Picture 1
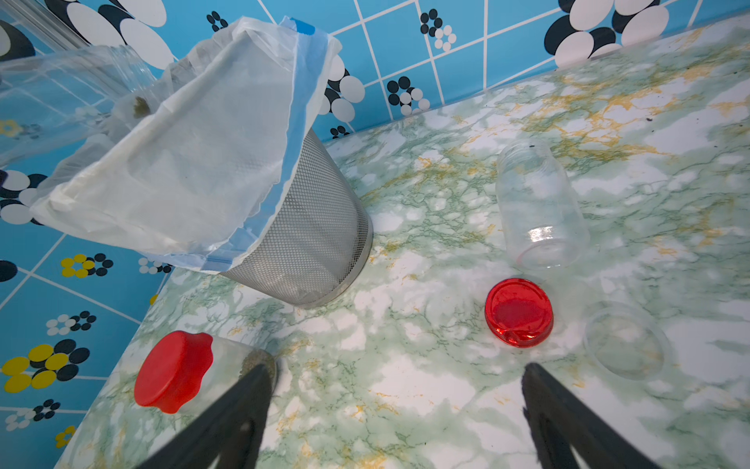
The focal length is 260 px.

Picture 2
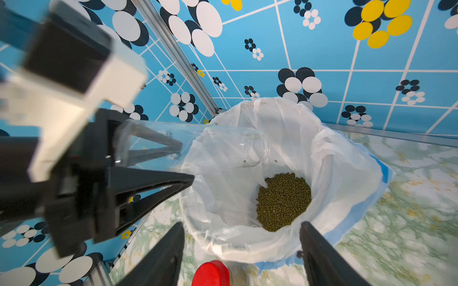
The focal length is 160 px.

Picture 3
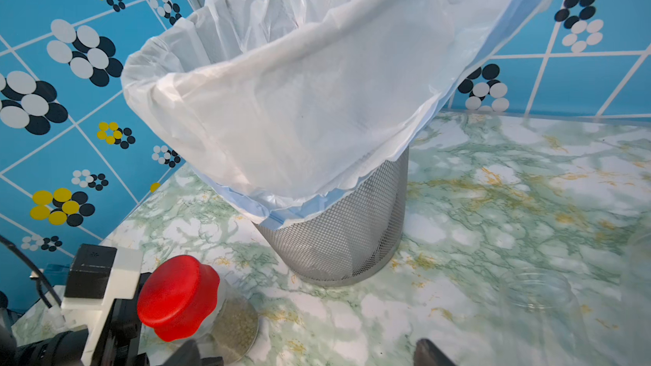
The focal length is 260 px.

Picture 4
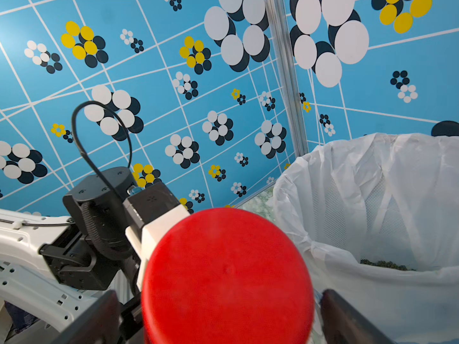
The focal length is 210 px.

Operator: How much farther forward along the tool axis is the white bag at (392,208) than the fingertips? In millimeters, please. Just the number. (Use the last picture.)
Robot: 231
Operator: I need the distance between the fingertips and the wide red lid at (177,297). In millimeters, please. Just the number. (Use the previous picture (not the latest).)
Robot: 176
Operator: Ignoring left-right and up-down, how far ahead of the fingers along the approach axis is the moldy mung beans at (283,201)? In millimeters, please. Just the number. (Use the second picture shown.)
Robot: 250
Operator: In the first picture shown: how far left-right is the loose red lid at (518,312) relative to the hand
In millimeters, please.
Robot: 129 to the right
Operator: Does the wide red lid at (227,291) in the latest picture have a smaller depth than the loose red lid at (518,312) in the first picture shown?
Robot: Yes
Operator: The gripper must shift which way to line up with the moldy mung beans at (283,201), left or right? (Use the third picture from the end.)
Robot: right
